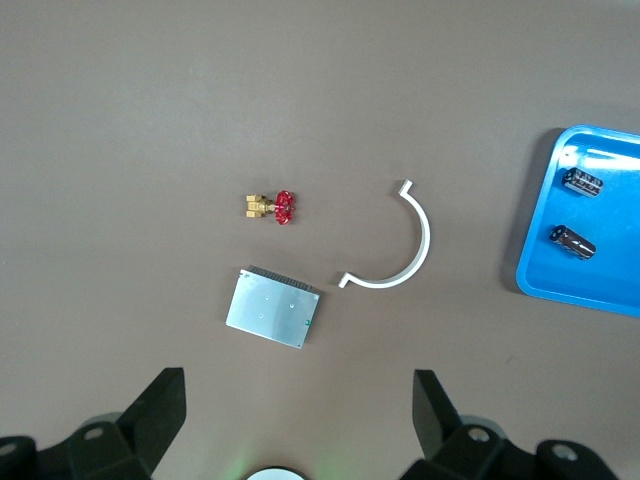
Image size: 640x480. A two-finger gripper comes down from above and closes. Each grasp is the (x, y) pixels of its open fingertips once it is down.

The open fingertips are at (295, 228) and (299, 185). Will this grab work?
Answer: No

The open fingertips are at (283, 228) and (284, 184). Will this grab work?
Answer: Yes

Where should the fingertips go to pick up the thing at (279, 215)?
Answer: [[272, 206], [298, 207]]

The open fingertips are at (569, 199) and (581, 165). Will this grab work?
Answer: Yes

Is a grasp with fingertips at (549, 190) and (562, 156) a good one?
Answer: No

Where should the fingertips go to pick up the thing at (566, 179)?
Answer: [[567, 196], [585, 168]]

